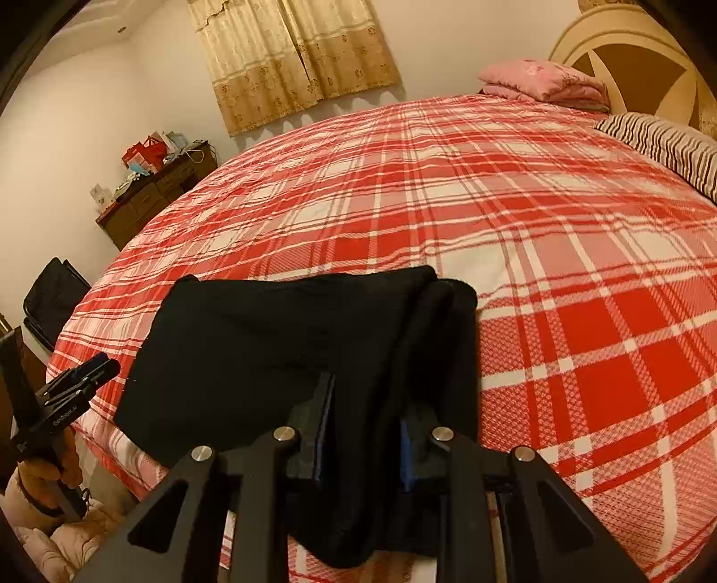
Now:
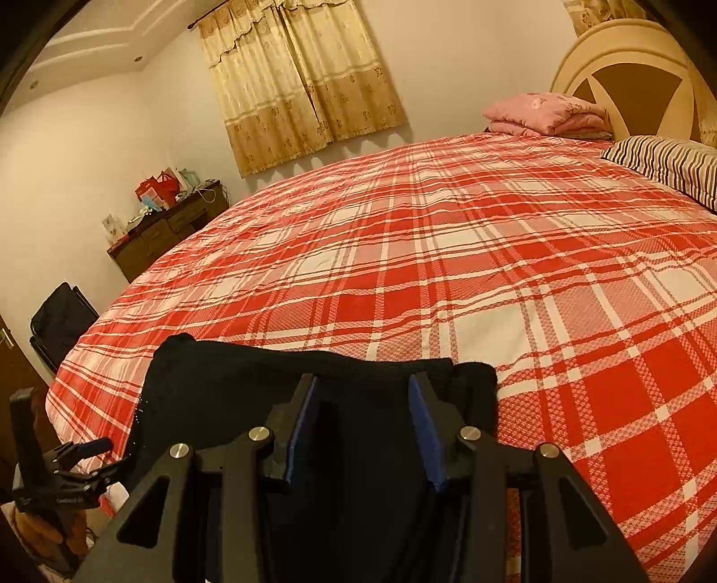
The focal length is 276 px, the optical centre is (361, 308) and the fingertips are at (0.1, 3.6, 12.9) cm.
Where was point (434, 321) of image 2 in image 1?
[422, 255]
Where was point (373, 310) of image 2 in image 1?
[367, 250]
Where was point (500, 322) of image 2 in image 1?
[483, 258]
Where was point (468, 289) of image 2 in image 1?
[454, 231]
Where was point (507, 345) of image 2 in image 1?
[488, 277]
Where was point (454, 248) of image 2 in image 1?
[443, 199]
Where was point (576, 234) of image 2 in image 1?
[559, 193]
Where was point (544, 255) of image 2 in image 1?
[526, 207]
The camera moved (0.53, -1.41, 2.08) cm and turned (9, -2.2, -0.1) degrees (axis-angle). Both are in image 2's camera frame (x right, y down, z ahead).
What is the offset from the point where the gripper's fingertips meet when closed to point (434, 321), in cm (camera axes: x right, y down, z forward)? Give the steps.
Match in image 1: (422, 255)
Lens distortion: too large to triangulate
Depth ~ 18.1 cm
Right of the camera = (x - centre x) * depth / focal length = (434 - 361) * 18.1 / 276 = 4.8 cm
Down from the camera = (y - centre y) * depth / focal length = (321 - 308) * 18.1 / 276 = 0.9 cm
From the fingertips = (right, down, depth) - fingertips = (4.8, 0.9, 18.1) - (0.1, 3.6, 12.9) = (4.7, -2.7, 5.2) cm
If I closed now, would that point be between the fingertips? no
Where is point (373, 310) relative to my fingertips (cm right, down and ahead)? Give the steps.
Match in image 1: (367, 250)
Lens distortion: small
Without the rotation = (367, 250) rotated by (-9, 2.2, 0.1) degrees = (377, 294)
Disparity in y = 294 - 310 = -16 px
Pixels from centre = 294 - 308 = -14 px
Depth = (focal length * move down - pixels from centre * move ahead) / disparity = (276 * (-1.41) - (-14) * 2.08) / (-16) = (-389.16 - (-29.12)) / (-16) = -360.04 / (-16) = 22.5 cm
Right of the camera = (x - centre x) * depth / focal length = (373 - 361) * 22.5 / 276 = 1.0 cm
Down from the camera = (y - centre y) * depth / focal length = (310 - 308) * 22.5 / 276 = 0.2 cm
From the fingertips = (right, down, depth) - fingertips = (1.0, 0.2, 22.5) - (0.1, 3.6, 12.9) = (0.9, -3.4, 9.6) cm
If I closed now, would that point be between the fingertips? no
